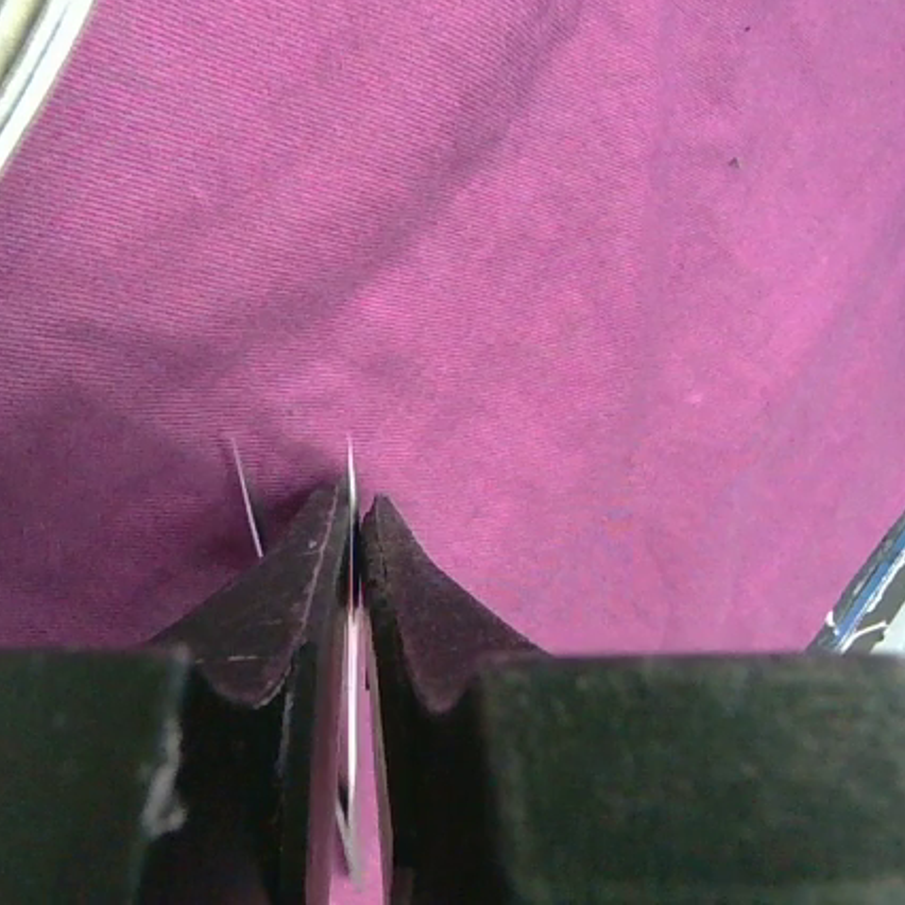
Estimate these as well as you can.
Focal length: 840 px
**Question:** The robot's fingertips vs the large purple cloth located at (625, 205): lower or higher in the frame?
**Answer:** Lower.

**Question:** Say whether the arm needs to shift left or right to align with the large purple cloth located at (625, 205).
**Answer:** Right.

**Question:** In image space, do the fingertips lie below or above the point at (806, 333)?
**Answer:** Below.

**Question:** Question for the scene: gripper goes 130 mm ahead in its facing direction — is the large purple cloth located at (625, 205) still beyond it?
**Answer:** No.

